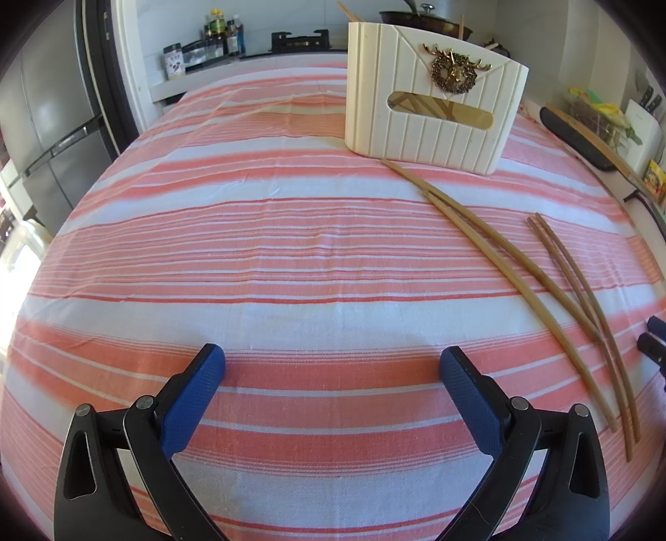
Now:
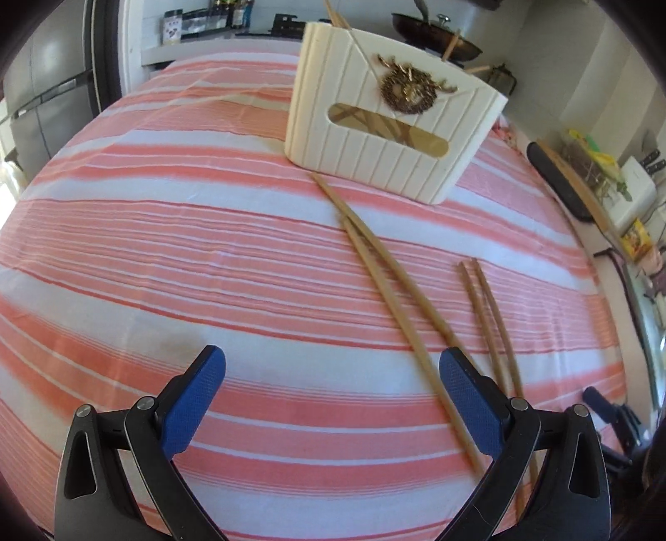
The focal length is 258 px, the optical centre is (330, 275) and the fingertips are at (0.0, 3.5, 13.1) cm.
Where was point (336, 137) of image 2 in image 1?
[398, 123]
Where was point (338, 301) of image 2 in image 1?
[450, 261]
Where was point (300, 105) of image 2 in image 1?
[359, 98]
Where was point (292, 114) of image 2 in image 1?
[351, 107]
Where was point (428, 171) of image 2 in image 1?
[480, 143]
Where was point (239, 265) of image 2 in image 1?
[351, 244]
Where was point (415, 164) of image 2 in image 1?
[469, 138]
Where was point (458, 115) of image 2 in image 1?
[496, 89]
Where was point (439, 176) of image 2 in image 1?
[490, 146]
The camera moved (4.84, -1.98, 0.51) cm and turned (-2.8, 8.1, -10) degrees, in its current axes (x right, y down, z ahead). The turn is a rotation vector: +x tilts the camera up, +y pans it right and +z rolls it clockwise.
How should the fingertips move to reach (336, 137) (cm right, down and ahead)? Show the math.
Match in image 1: (398, 123)
Lens distortion: too large to triangulate
Depth ≈ 18.0 cm
Right of the camera ≈ 0.4 cm
Down from the camera ≈ -10.7 cm
From the fingertips = (right, down, depth) - fingertips = (0.4, -10.7, 18.0) - (0.0, 3.5, 13.1) = (0.4, -14.2, 4.9) cm
Between the fingers? no
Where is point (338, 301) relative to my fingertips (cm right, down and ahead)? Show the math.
Match in image 1: (450, 261)
Lens distortion: too large to triangulate
Depth ≈ 14.7 cm
Right of the camera = (x - centre x) * depth / focal length = (338 - 330) * 14.7 / 258 = 0.5 cm
Down from the camera = (y - centre y) * depth / focal length = (301 - 275) * 14.7 / 258 = 1.5 cm
From the fingertips = (right, down, depth) - fingertips = (0.5, 1.5, 14.7) - (0.0, 3.5, 13.1) = (0.5, -2.0, 1.6) cm
Between the fingers? no
